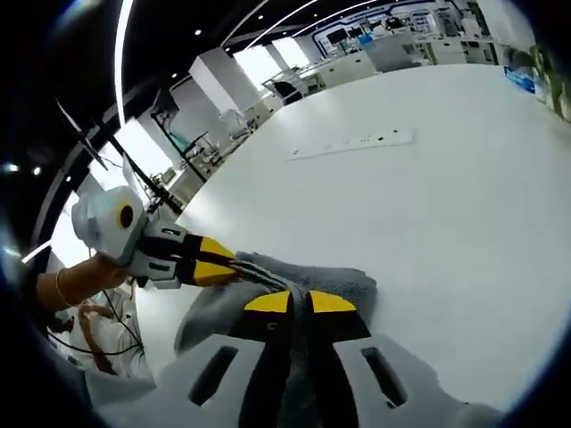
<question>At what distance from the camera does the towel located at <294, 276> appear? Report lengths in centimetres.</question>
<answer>The camera is 19.4cm from the towel located at <294, 276>.</answer>
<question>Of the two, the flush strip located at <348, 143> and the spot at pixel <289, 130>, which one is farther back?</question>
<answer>The spot at pixel <289, 130>, by depth.</answer>
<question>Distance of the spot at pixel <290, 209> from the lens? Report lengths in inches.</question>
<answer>Roughly 11.4in.</answer>
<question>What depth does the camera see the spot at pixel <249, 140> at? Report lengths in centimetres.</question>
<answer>Approximately 81.4cm.</answer>
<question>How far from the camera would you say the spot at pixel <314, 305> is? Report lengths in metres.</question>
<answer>The spot at pixel <314, 305> sits about 0.087m away.</answer>
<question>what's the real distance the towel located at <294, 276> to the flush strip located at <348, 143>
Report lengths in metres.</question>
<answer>Best guess: 0.261m.</answer>
